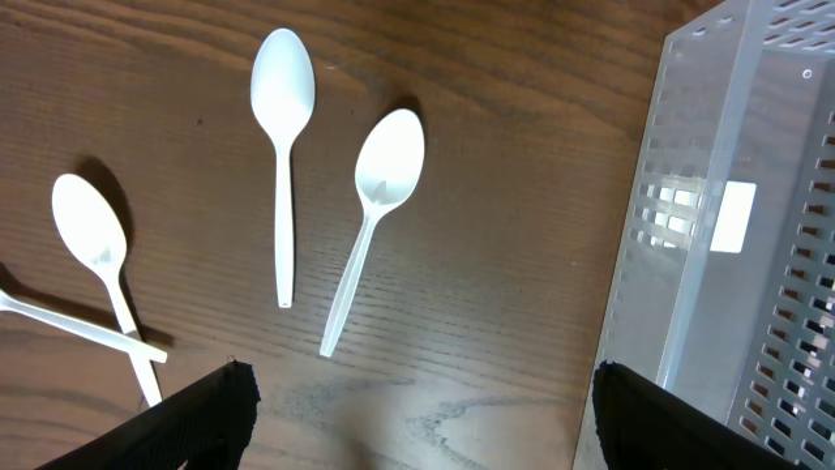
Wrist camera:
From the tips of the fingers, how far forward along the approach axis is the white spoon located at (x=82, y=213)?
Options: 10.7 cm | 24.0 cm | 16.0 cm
16.0 cm
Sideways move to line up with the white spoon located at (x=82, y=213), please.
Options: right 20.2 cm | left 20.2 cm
left 20.2 cm
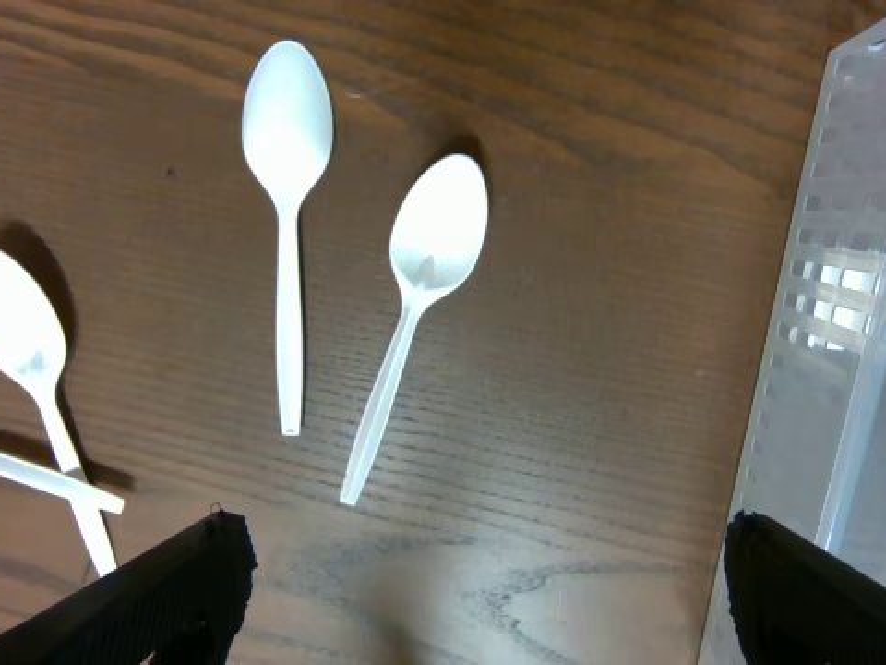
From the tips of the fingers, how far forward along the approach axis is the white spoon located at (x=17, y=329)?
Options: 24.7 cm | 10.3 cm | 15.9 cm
15.9 cm
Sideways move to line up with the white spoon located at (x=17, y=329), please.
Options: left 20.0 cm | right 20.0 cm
left 20.0 cm
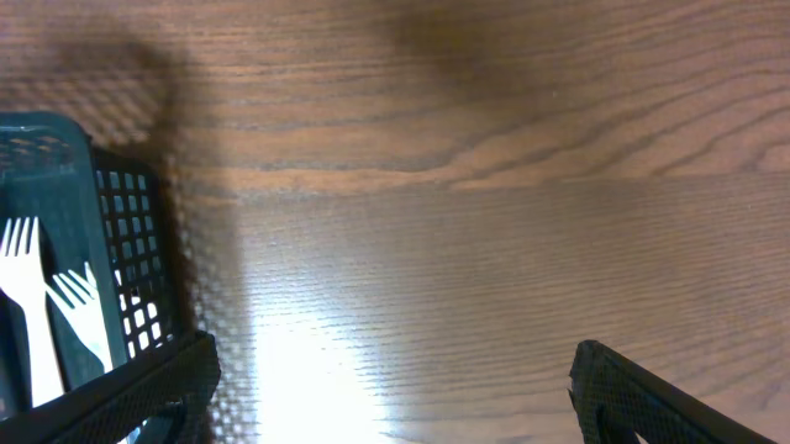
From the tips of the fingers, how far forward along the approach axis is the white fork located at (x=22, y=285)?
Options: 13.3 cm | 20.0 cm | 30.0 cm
13.3 cm
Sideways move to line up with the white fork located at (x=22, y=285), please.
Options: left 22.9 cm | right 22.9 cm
left 22.9 cm
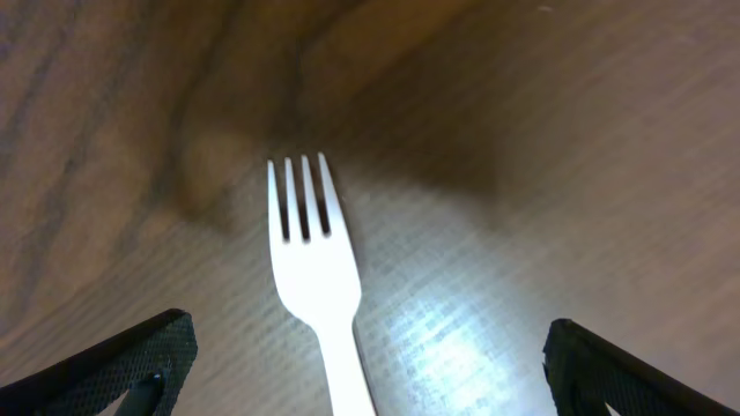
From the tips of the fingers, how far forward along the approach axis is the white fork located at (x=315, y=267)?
2.7 cm.
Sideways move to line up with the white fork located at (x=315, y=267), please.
Left 1.6 cm.
